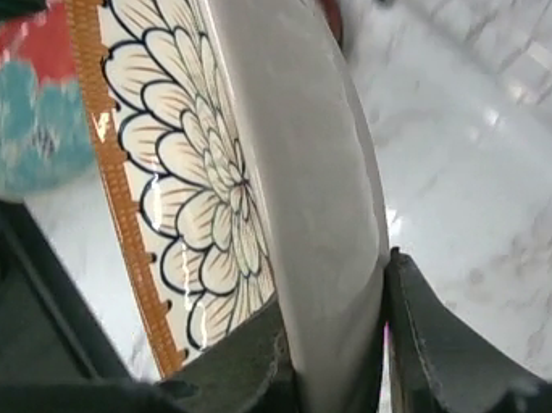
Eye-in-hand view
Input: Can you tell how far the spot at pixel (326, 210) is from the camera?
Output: I'd say 0.106 meters.
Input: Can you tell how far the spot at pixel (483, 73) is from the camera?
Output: I'd say 0.514 meters.
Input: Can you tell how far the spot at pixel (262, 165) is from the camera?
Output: I'd say 0.092 meters.
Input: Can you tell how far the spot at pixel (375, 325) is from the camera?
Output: I'd say 0.120 meters.
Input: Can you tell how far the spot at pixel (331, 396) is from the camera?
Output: I'd say 0.100 meters.
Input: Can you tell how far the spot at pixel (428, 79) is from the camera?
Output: I'd say 0.533 meters.
